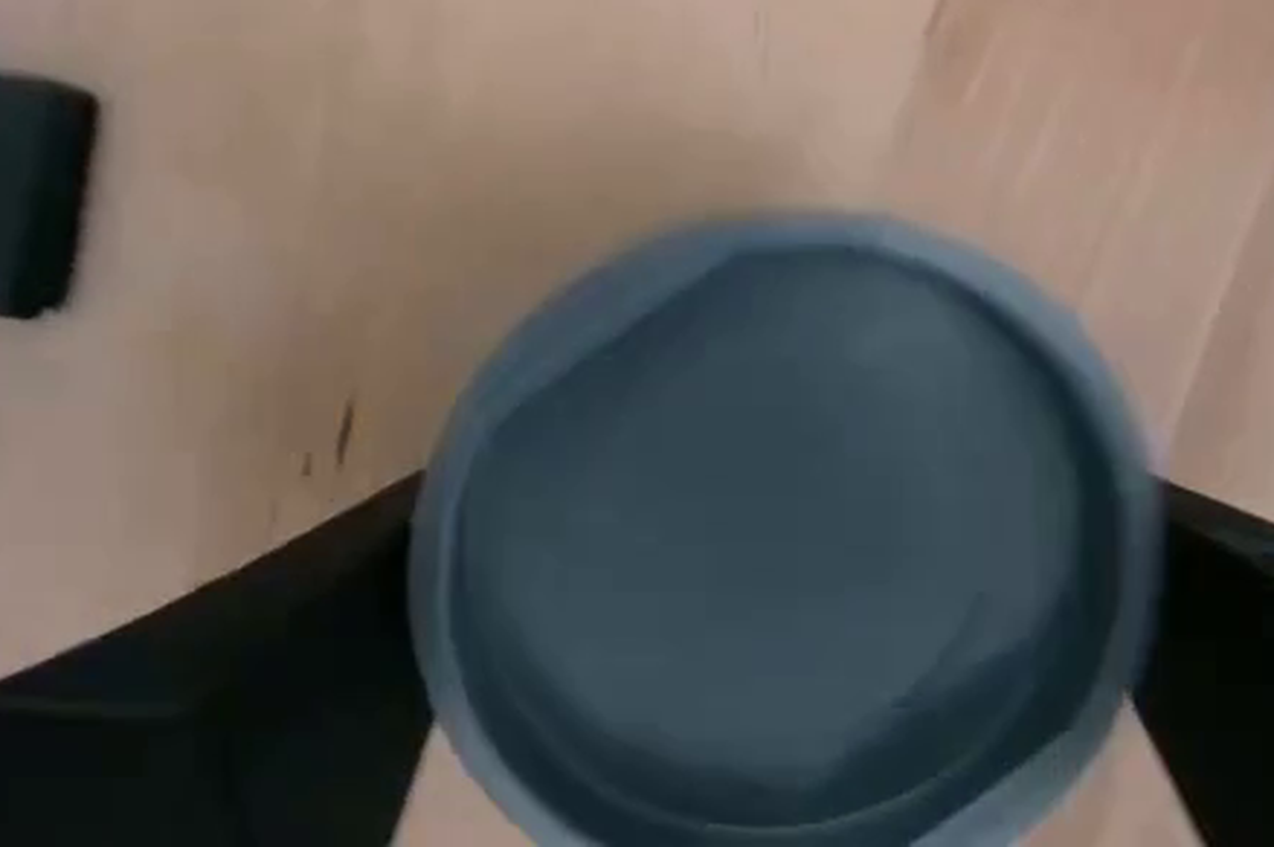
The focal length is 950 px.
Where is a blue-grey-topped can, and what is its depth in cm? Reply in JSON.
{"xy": [793, 523], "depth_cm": 8.9}
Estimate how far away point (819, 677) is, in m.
0.090
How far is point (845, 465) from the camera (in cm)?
8.7
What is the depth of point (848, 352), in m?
0.084
